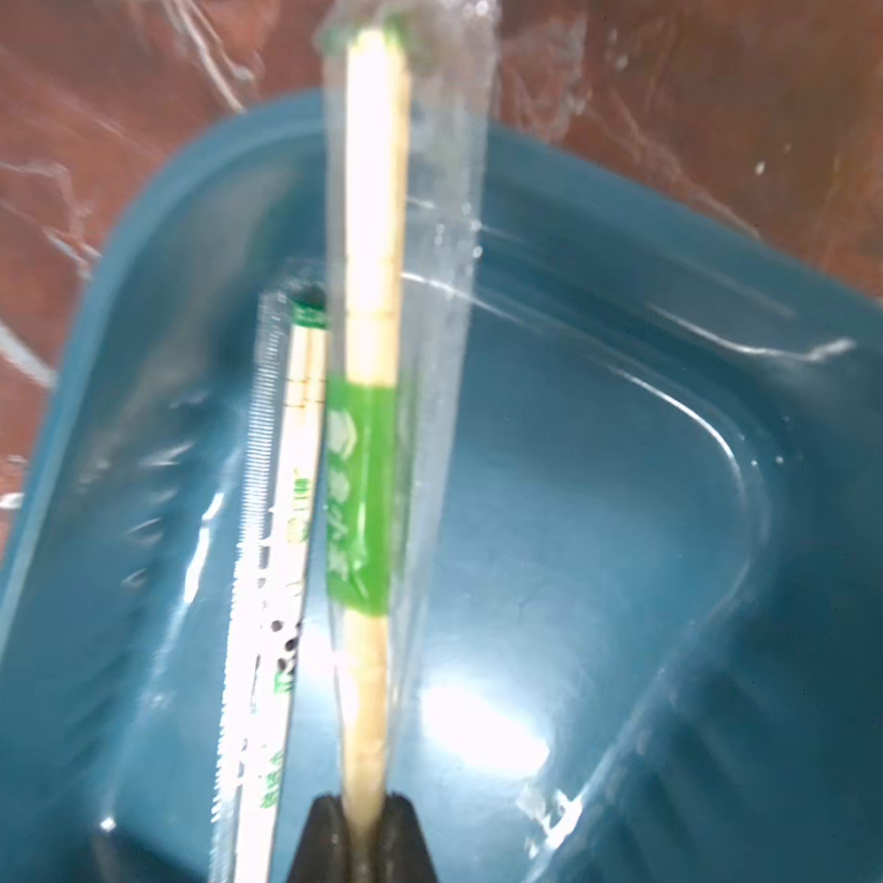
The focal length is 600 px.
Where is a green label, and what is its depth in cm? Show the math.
Location: (360, 418)
Endpoints: (355, 608), (361, 384)
Span in pixels = sqrt((361 - 355)**2 + (608 - 384)**2) = 224 px
True span ~ 2.6 cm
Depth = focal length * true span / span in pixels = 600 * 2.6 / 224 = 7.0 cm
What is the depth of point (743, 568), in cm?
14.4
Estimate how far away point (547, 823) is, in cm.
17.1
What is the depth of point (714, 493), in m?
0.145
